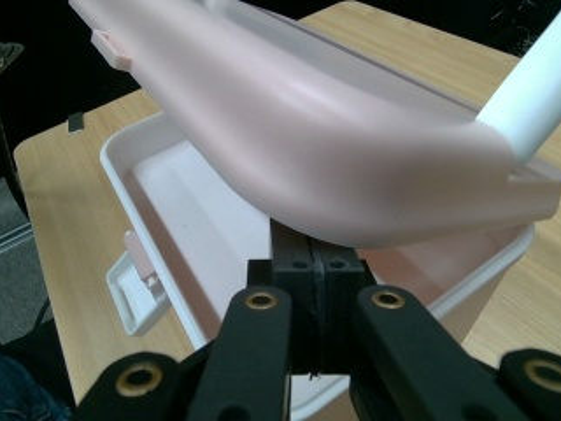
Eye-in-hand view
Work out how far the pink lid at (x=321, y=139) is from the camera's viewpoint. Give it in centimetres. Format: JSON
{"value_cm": 7.5}
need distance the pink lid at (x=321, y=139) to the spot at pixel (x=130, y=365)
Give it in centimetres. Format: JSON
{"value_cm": 5.2}
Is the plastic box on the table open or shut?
The box is open.
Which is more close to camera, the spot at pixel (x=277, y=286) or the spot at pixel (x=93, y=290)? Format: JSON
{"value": "spot at pixel (x=277, y=286)"}
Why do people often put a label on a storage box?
A label lets them know what is inside without opening it.
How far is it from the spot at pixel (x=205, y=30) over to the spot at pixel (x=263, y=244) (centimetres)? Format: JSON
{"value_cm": 13.2}
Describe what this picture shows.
A black gripper reaches toward an open, pale pink and white plastic box with a latch, which sits on a light wooden table.
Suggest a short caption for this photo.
Gripper at an open plastic box
